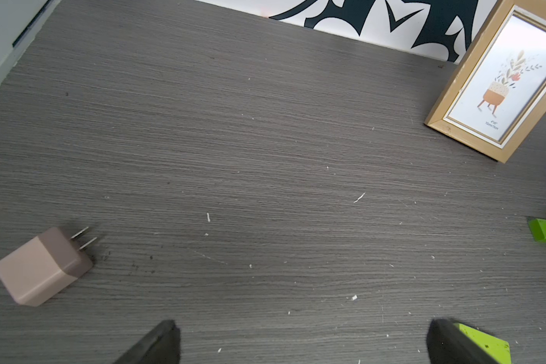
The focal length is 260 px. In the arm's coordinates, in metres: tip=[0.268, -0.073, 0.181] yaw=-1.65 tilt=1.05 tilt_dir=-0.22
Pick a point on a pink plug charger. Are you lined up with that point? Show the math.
Pink plug charger: pixel (41, 265)
Going straight down, the gripper lands at: (256, 352)
Gap right in the image ≈ -0.175 m
Gap up in the image ≈ 0.053 m
Image right, in the arm's axes = (cos(yaw), sin(yaw)) = (cos(-1.65), sin(-1.65)) = (-0.079, -0.997)
Image up, in the arm's axes = (-sin(yaw), cos(yaw)) = (0.997, -0.079)
Move = gap right × image right + gap up × image up = -0.175 × (-0.079, -0.997) + 0.053 × (0.997, -0.079) = (0.067, 0.170) m
Target = tip + move = (0.268, -0.073) + (0.067, 0.170) = (0.335, 0.097) m
Length of the move = √(0.067² + 0.170²) = 0.183 m
Lined up (within 0.02 m)? 0.183 ≥ 0.02, so no
